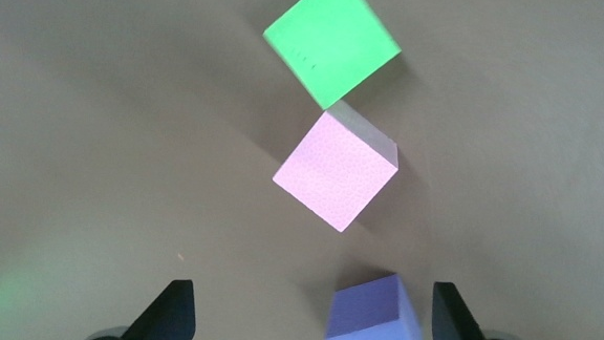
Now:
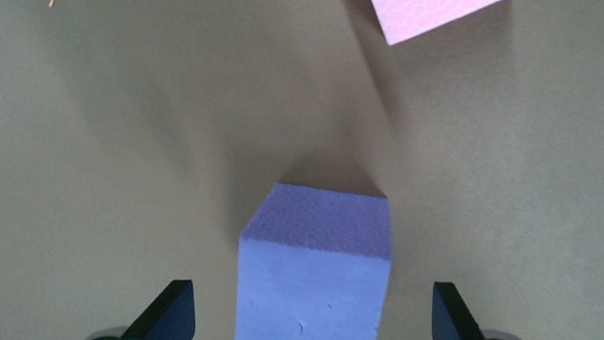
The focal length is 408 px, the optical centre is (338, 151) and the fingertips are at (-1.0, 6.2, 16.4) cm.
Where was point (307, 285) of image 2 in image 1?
out of view
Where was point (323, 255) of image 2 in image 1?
[367, 330]
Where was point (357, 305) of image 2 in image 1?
out of view
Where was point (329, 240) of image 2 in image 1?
[367, 321]
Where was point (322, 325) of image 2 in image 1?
out of view
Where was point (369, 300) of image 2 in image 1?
out of view
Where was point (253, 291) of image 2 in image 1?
out of view
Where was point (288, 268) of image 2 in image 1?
out of view
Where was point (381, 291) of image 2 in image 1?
[404, 334]
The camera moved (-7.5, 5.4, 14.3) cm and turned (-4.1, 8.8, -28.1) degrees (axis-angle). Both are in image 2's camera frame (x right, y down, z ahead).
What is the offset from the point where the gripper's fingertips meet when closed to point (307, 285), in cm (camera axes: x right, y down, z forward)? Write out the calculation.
Match in image 1: out of view, so can't triangulate
Depth ≈ 15.5 cm
Right of the camera = (x − centre x) × depth ÷ focal length = (307 − 338) × 15.5 ÷ 408 = -1.2 cm
Down from the camera = (y − centre y) × depth ÷ focal length = (285 − 151) × 15.5 ÷ 408 = 5.1 cm
From the fingertips = (right, down, depth) − fingertips = (-1.2, 5.1, 15.5) − (-1.0, 6.2, 16.4) = (-0.2, -1.1, -0.9) cm
Between the fingers? maybe
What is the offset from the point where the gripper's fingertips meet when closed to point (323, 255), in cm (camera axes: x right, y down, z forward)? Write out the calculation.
Match in image 1: (367, 330)
Lens distortion: small
Corrected for the turn = (367, 330) rotated by (4.1, -8.8, 28.1) degrees = (227, 278)
Shift in x = 227 − 323 = -96 px
Pixels from centre = 227 − 338 = -111 px
Depth = (focal length × move right − pixels from centre × move ahead) ÷ shift = (408 × (-7.5) − (-111) × 14.3) ÷ (-96) = (-3060 − (-1587.3)) ÷ (-96) = -1472.7 ÷ (-96) = 15.3 cm
Right of the camera = (x − centre x) × depth ÷ focal length = (323 − 338) × 15.3 ÷ 408 = -0.6 cm
Down from the camera = (y − centre y) × depth ÷ focal length = (255 − 151) × 15.3 ÷ 408 = 3.9 cm
From the fingertips = (right, down, depth) − fingertips = (-0.6, 3.9, 15.3) − (-1.0, 6.2, 16.4) = (0.4, -2.3, -1.1) cm
Between the fingers? no
